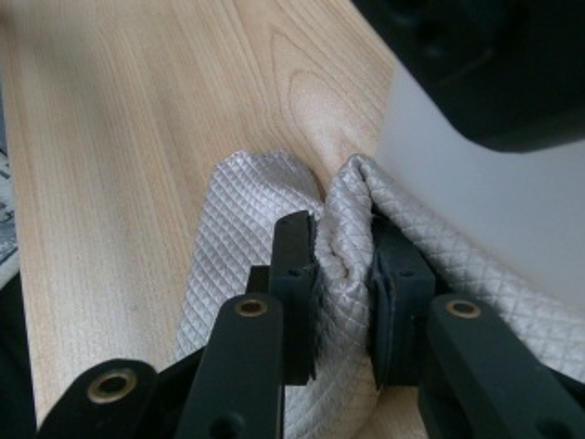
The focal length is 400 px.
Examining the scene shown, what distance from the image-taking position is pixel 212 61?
18.1cm

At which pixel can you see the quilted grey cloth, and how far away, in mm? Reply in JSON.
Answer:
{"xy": [344, 275], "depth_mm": 82}

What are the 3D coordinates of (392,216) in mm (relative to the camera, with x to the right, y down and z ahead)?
(25, -1, 98)

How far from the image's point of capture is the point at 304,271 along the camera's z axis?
76 millimetres

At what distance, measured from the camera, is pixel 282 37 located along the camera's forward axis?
0.183m

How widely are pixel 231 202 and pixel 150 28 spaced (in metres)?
0.129

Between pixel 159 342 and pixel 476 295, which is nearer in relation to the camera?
pixel 476 295

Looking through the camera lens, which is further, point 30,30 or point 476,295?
point 30,30

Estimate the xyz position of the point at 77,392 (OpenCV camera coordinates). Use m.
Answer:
(-0.030, 0.024, 0.055)

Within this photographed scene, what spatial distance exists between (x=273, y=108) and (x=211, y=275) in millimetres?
88

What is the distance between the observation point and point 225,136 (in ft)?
0.530

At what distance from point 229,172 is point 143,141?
5.7cm

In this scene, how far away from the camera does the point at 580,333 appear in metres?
0.068

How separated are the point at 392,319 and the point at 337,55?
0.449ft

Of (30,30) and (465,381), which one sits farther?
(30,30)

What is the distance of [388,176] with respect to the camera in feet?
0.349

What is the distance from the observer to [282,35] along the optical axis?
0.184 m

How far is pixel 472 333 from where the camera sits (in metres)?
0.061
